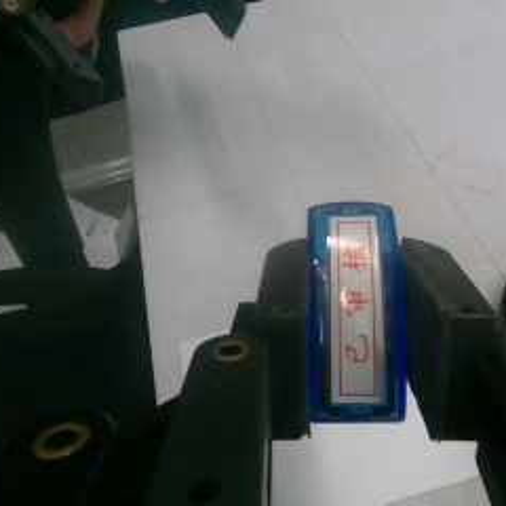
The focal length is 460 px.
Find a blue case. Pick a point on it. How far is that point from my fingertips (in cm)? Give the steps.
Where the fingertips would meet: at (349, 279), depth ≈ 11.2 cm
Blue case: at (359, 325), depth ≈ 8.9 cm
Forward = object depth − fingertip depth = 8.9 − 11.2 = -2.3 cm
Right of the fingertips ≈ 0.0 cm
Down from the fingertips ≈ 0.8 cm
Total distance = √(forward² + right² + down²) = √((-2.3)² + 0.0² + 0.8²) = 2.4 cm
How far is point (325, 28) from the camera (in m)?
0.426
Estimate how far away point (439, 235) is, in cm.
28.1
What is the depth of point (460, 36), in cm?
39.9
